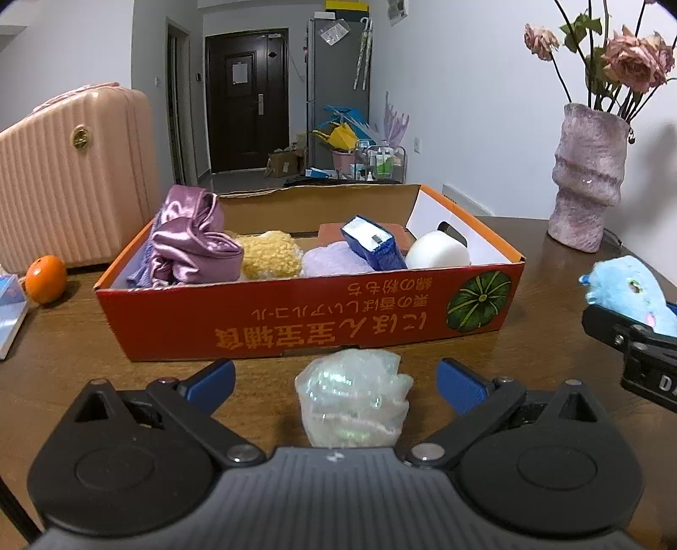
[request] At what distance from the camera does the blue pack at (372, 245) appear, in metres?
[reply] It's roughly 0.241 m from the lens.
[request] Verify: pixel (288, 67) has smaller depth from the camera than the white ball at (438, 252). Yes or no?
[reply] no
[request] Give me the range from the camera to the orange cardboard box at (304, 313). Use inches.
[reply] Maybe 8.2 in.
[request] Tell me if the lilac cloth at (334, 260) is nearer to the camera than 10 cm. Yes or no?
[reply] no
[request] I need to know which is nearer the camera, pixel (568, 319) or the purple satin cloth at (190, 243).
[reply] The nearer one is the purple satin cloth at (190, 243).
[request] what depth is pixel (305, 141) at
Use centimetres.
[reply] I'd say 407.5 cm.
